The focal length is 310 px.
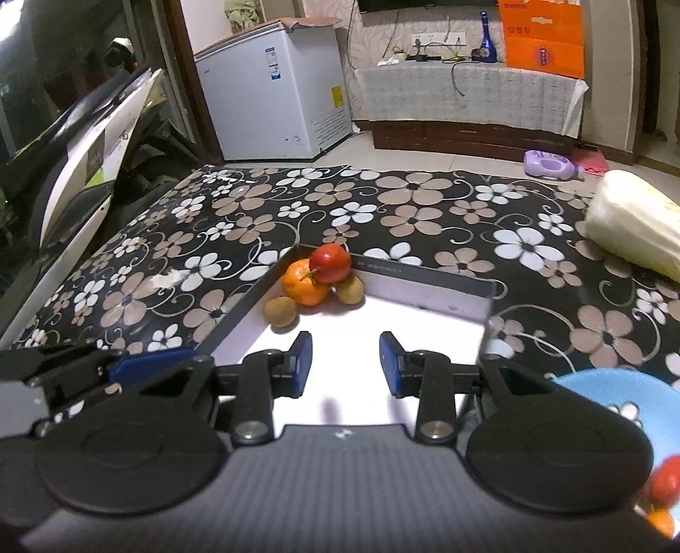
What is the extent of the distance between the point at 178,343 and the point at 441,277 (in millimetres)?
243

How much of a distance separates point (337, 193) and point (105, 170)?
907 mm

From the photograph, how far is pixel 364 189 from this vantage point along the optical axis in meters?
0.44

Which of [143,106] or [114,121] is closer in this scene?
[114,121]

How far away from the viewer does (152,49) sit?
5.287 ft

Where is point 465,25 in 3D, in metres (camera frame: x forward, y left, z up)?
(1.391, -0.713, 1.405)

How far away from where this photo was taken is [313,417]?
7.54 inches

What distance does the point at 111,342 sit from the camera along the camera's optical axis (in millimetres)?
277

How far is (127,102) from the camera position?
81.3 centimetres

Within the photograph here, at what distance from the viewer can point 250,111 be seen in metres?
1.77

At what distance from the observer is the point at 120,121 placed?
2.651ft

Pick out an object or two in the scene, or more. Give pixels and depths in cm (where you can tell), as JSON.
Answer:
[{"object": "blue plate", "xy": [616, 396]}, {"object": "red fruit", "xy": [665, 481]}, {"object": "black-rimmed white tray", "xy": [429, 275], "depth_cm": 22.5}, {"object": "napa cabbage", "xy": [633, 226]}]

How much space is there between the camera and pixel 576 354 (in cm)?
18.4

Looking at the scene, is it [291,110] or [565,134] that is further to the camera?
[291,110]

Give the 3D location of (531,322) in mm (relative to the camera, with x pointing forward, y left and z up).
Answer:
(217, -148, -49)

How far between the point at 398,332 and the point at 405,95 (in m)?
1.61

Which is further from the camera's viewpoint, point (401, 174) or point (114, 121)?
point (114, 121)

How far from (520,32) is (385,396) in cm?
162.4
